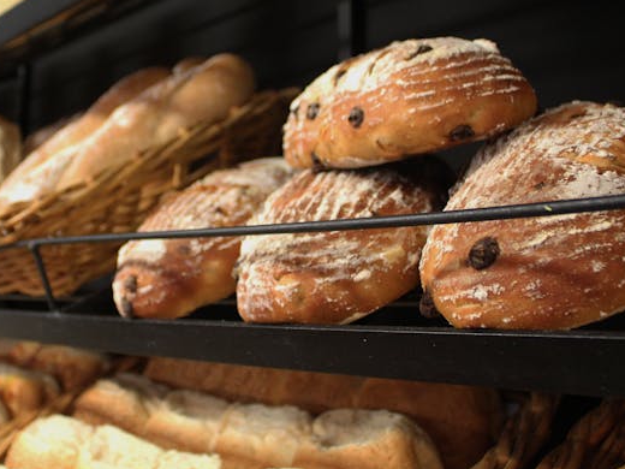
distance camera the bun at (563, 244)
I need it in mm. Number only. 709
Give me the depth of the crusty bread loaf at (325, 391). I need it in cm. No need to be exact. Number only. 99
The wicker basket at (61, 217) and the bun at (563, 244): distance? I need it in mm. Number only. 479
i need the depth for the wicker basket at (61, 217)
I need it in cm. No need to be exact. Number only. 103
